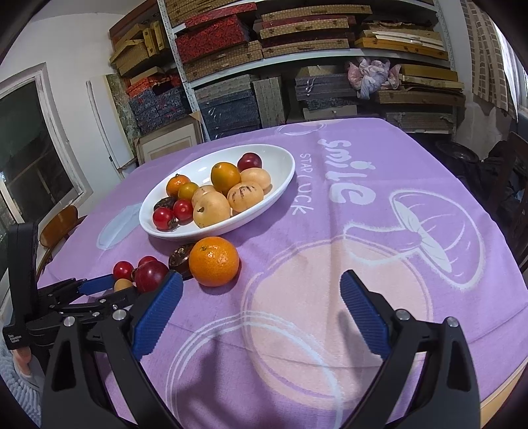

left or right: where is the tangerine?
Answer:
Left
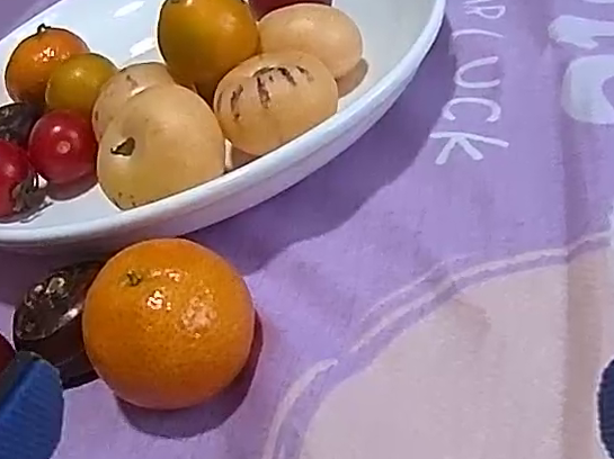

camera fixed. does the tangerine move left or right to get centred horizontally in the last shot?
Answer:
Right
